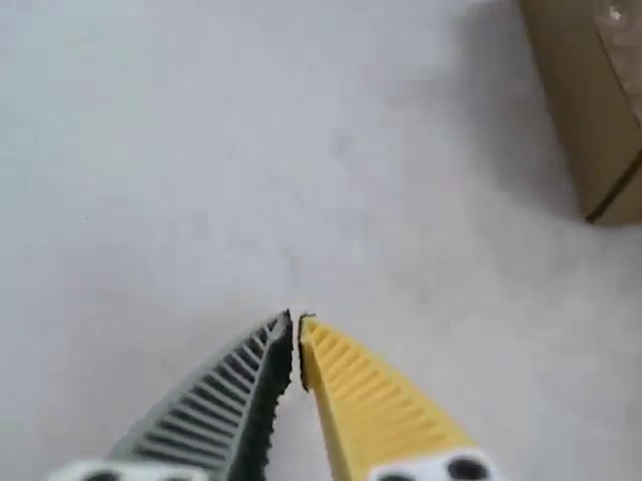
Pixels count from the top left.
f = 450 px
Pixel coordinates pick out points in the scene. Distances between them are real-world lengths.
straight-line distance point (551,158) to point (208,344):
16 cm
depth excess of point (57,112) over point (208,344):
8 cm
depth order point (248,338) vs point (596,108) - farther:
point (596,108)
point (551,158) distance from viewpoint:
19 cm
est. distance point (596,108) to point (57,112):
28 cm
depth at point (76,375):
19 cm
range to point (409,371):
17 cm
